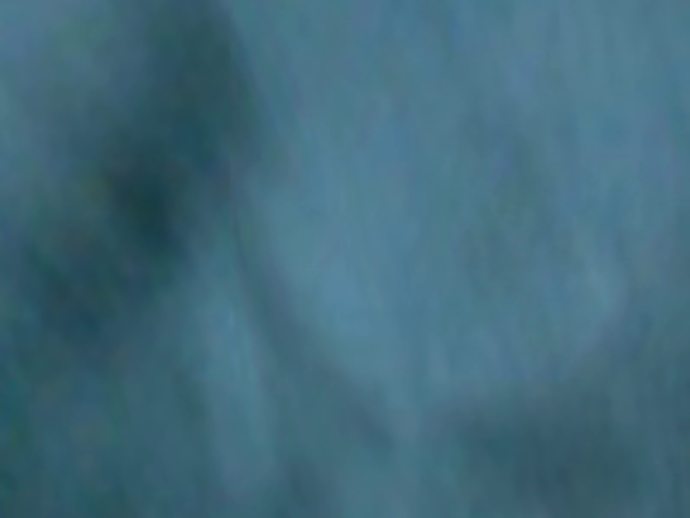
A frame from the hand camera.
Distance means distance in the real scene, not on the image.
Q: distance between the spot at pixel column 667, row 307 and the spot at pixel column 369, row 169? -> 0.030 m
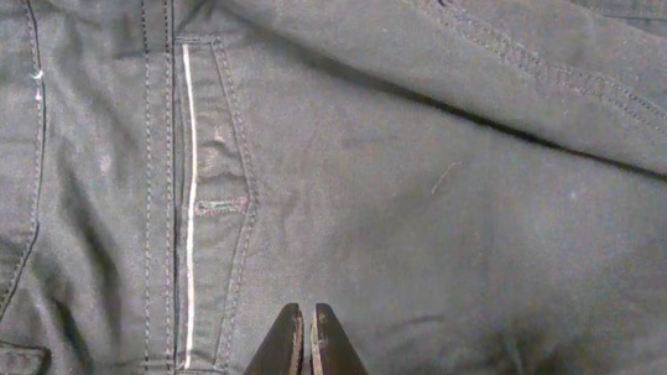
Q: distance between the spot at pixel column 322, row 250 and the spot at pixel column 485, row 338? -> 0.093 m
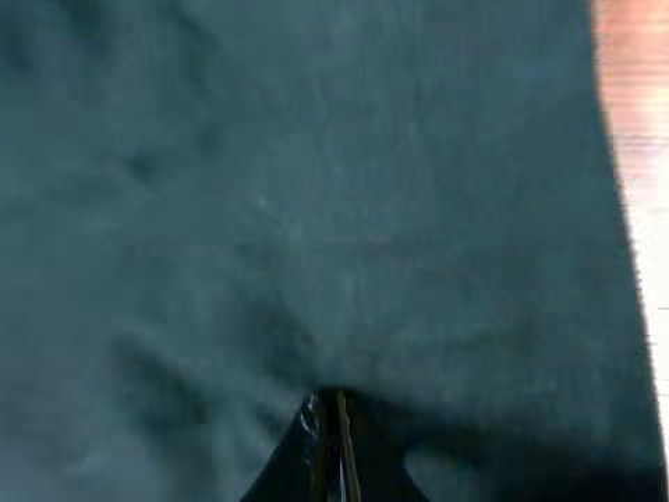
Q: distance between the spot at pixel column 424, row 283 and the spot at pixel column 488, row 85? -> 0.041 m
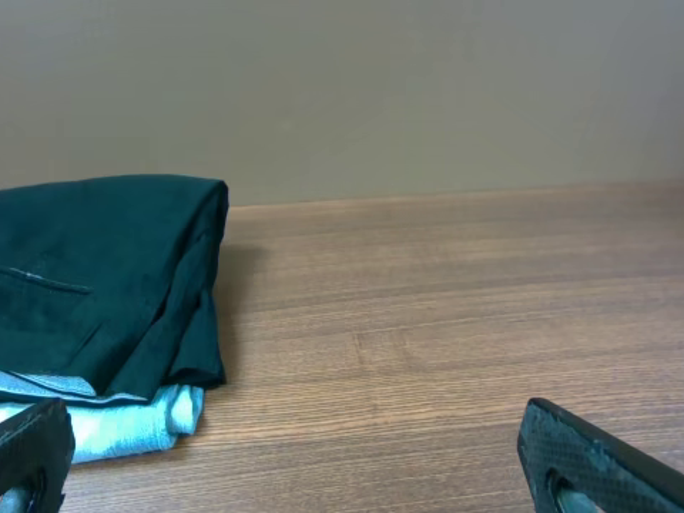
Q: distance between the spot at pixel column 42, row 389 and the spot at pixel column 488, row 486? -> 0.275 m
